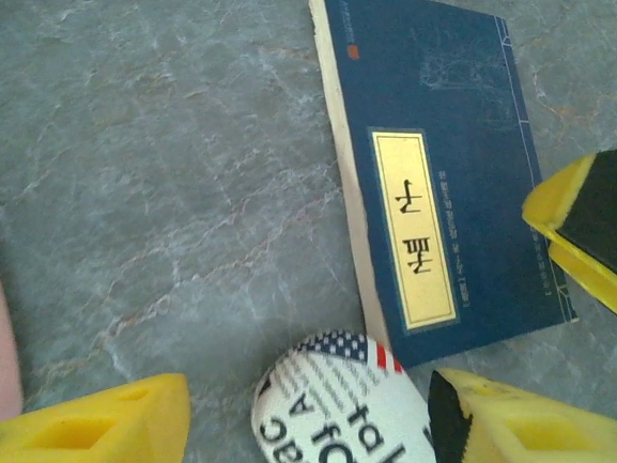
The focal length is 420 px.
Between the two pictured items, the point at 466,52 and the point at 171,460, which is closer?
the point at 171,460

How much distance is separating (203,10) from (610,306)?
0.244 m

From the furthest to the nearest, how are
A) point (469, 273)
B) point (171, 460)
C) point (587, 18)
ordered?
point (587, 18)
point (469, 273)
point (171, 460)

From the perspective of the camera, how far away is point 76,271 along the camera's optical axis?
15.0 cm

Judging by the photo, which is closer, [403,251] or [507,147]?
[403,251]

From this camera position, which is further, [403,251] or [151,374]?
[403,251]

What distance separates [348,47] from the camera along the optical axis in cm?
20.5

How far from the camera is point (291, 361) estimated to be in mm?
152

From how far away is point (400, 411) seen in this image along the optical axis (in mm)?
147

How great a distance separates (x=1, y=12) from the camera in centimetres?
15.6

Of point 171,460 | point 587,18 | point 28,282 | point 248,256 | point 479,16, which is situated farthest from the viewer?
point 587,18

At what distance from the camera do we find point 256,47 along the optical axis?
0.648 feet

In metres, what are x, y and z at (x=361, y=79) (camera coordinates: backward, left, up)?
(-0.204, -0.026, 0.073)

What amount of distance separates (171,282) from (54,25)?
11.1cm

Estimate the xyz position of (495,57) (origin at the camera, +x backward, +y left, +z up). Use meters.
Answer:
(-0.249, -0.110, 0.103)

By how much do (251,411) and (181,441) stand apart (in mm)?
65

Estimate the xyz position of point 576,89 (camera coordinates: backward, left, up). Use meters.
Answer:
(-0.293, -0.186, 0.099)

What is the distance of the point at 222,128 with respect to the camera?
18.3 centimetres

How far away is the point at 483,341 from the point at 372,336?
60 mm

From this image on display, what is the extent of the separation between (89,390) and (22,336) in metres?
0.029

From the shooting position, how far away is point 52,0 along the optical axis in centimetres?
16.5

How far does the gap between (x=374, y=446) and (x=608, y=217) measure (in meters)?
0.118

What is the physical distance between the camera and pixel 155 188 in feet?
0.547
